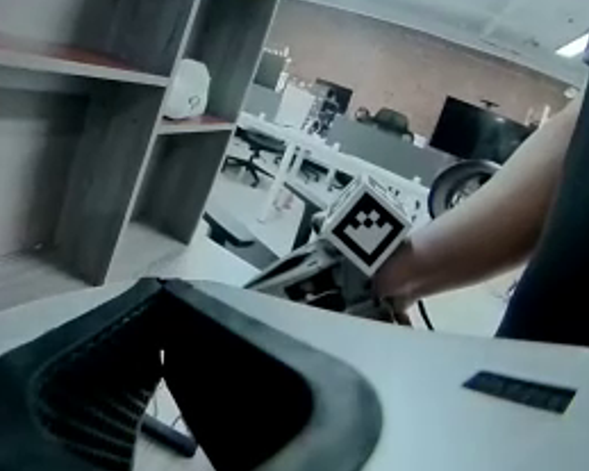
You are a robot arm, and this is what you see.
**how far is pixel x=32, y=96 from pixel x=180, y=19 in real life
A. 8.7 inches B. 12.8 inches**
A. 8.7 inches

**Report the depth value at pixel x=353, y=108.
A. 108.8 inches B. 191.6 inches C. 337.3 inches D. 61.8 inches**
B. 191.6 inches

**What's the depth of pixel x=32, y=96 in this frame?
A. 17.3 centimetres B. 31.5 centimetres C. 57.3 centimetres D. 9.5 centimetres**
B. 31.5 centimetres

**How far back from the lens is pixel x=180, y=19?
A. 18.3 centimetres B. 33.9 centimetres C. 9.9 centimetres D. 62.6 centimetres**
B. 33.9 centimetres

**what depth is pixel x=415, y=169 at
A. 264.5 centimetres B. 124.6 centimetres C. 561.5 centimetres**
A. 264.5 centimetres

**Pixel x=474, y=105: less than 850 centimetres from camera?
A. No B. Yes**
B. Yes

